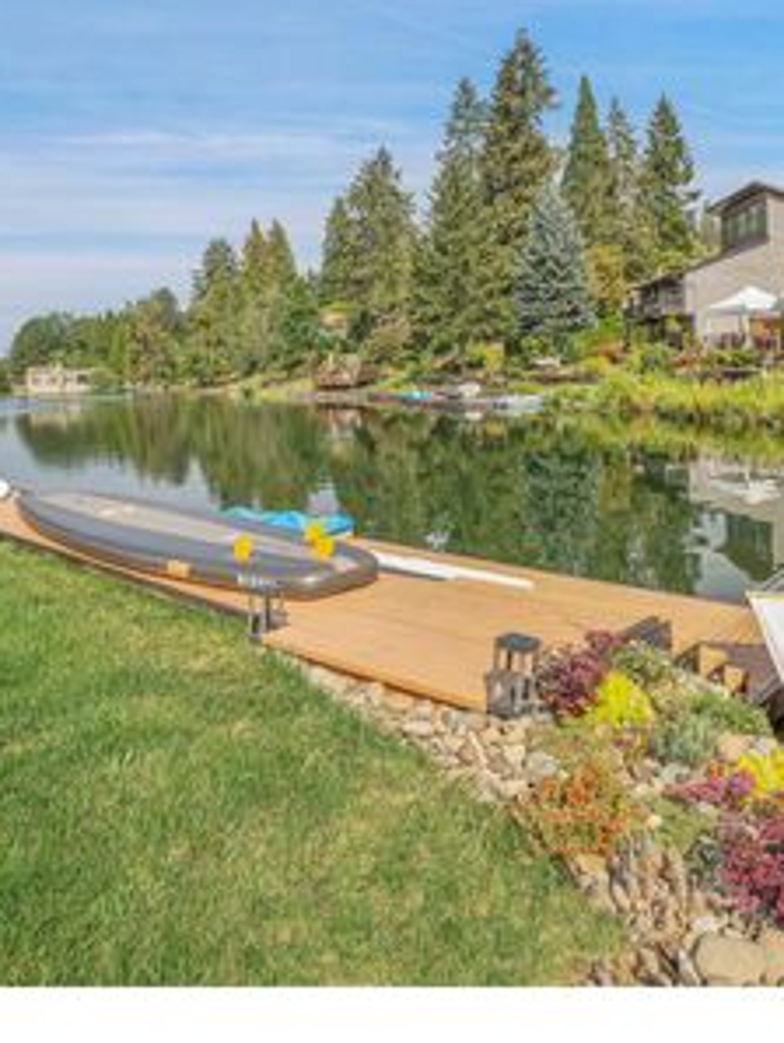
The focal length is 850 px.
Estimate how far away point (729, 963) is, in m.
2.717
